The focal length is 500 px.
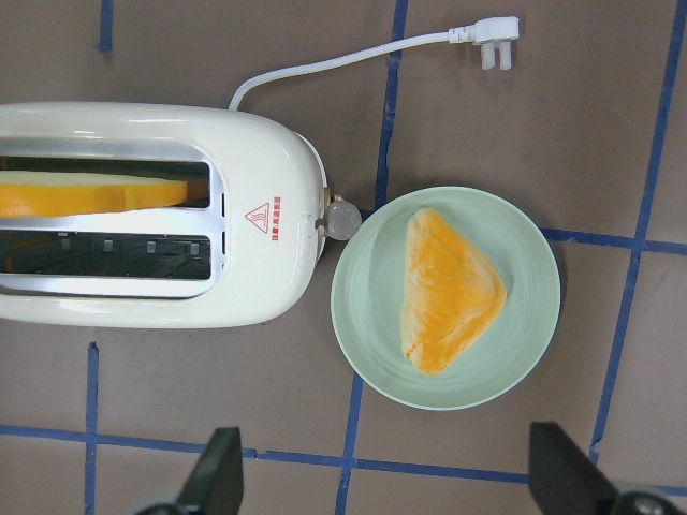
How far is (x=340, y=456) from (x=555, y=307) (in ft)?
0.794

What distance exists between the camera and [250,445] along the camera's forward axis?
47.6cm

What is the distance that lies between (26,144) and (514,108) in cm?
36.2

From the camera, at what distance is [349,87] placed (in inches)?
16.69

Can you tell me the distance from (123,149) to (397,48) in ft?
0.801

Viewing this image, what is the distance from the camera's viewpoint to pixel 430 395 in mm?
454

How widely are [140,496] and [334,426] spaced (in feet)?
0.663

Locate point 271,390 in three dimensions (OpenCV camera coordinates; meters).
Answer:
(-0.070, 0.124, 0.467)

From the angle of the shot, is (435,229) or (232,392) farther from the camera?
(232,392)

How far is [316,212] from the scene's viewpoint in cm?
29.6

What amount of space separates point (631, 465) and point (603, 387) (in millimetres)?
88

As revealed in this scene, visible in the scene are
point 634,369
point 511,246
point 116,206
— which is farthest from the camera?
point 634,369

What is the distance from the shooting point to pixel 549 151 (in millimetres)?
434

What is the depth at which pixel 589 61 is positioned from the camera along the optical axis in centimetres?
42.2

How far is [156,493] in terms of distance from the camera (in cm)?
48.3

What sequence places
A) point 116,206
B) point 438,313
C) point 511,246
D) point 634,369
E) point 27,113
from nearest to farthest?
1. point 116,206
2. point 27,113
3. point 438,313
4. point 511,246
5. point 634,369

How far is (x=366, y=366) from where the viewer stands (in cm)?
44.7

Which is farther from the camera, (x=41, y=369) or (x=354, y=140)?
(x=41, y=369)

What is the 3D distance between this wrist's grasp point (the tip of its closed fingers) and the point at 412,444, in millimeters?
344

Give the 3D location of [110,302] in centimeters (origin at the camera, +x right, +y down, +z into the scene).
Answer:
(-13.7, 2.6, 29.0)

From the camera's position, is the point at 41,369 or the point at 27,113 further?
the point at 41,369

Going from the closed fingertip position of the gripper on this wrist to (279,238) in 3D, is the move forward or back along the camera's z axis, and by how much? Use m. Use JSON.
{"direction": "forward", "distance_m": 0.123}

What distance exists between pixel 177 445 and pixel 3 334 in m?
0.190

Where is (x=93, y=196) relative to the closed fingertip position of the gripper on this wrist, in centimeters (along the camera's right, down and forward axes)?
(-12.8, -8.6, 7.1)

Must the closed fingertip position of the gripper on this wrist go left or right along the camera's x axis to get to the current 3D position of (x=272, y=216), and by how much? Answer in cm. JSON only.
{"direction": "left", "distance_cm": 5.3}

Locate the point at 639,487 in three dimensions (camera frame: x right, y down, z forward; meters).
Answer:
(0.288, 0.226, 0.487)

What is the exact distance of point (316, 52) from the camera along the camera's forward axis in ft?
1.375
